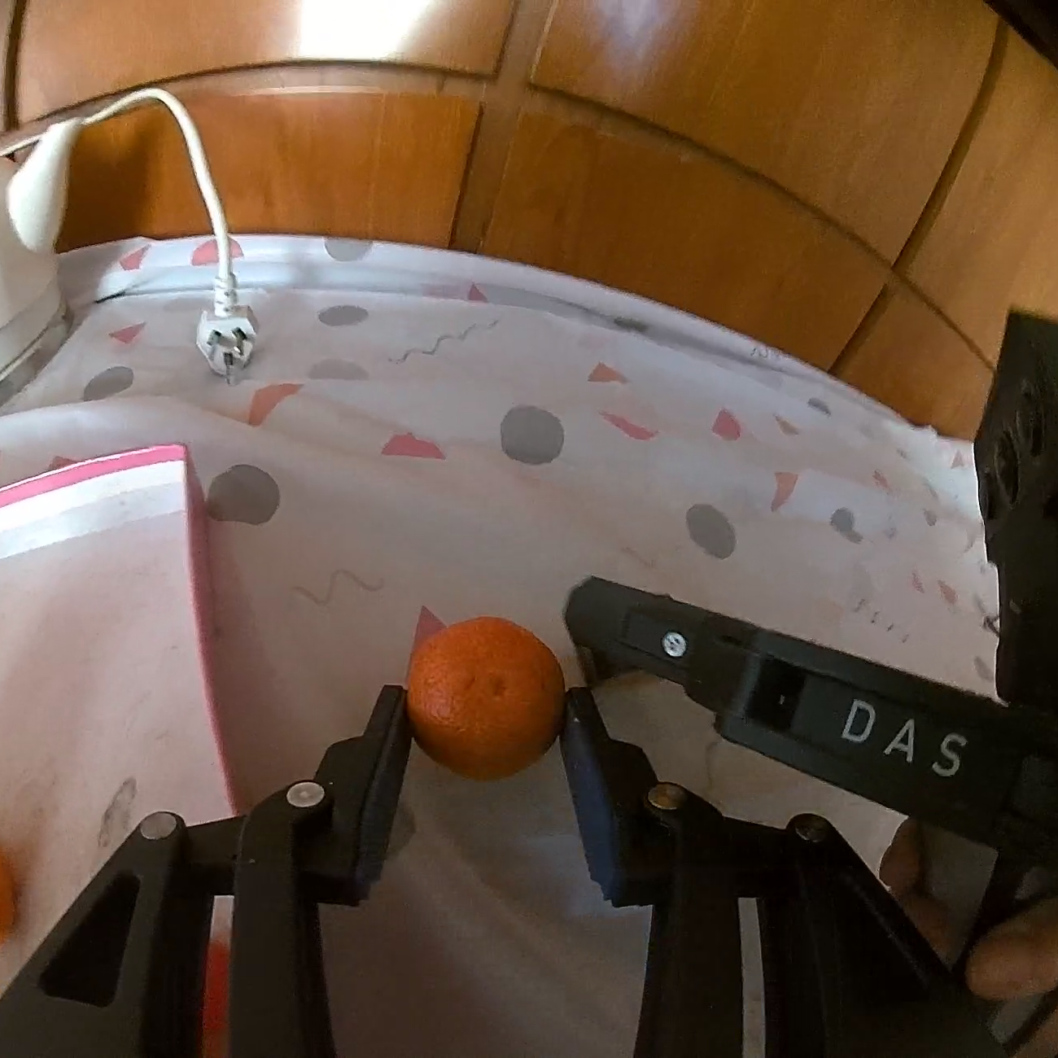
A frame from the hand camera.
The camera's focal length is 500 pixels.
The Euclidean distance from the orange @ <485, 699> to the tray @ <82, 692> measures 5 inches.
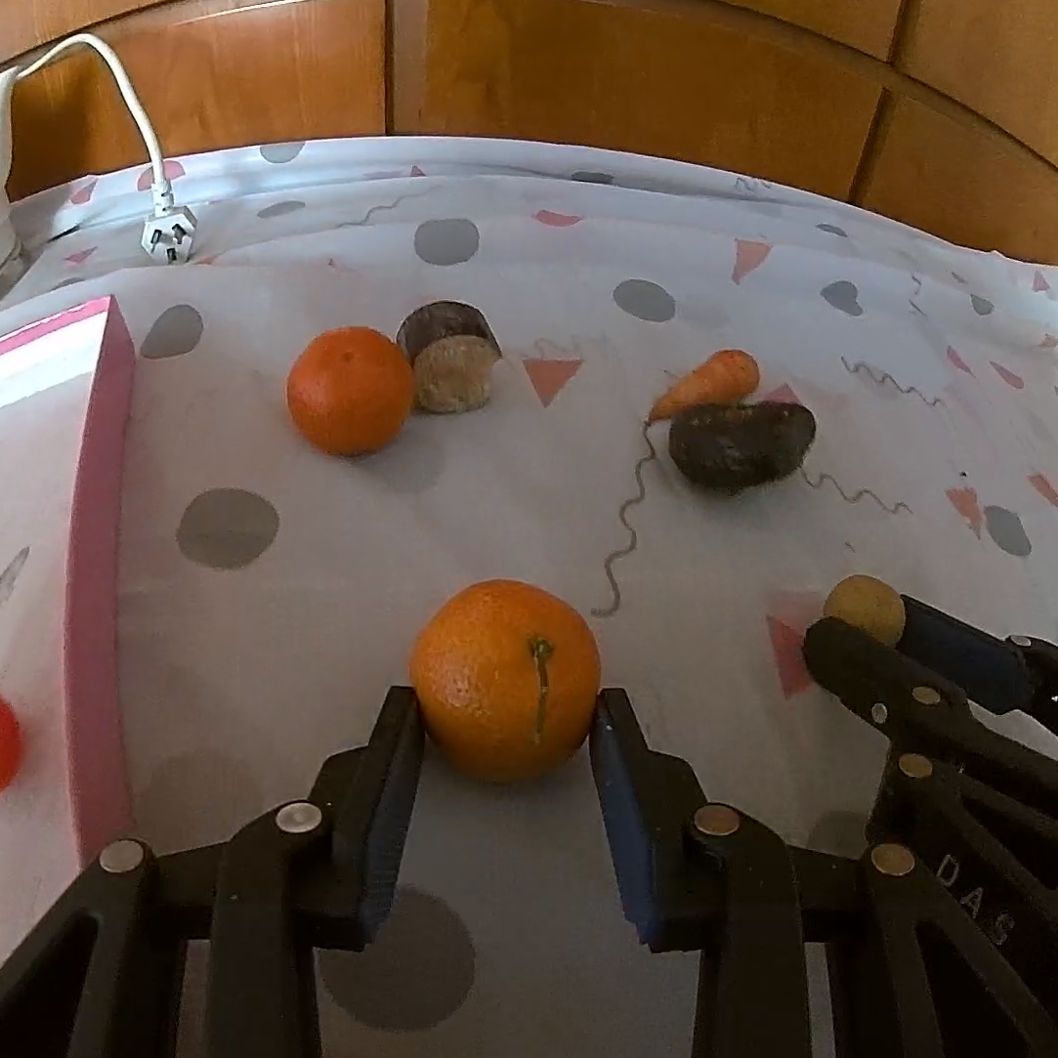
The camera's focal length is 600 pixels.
The Euclidean distance from the orange @ <506, 664> to the plug @ <169, 228> measures 12 inches.
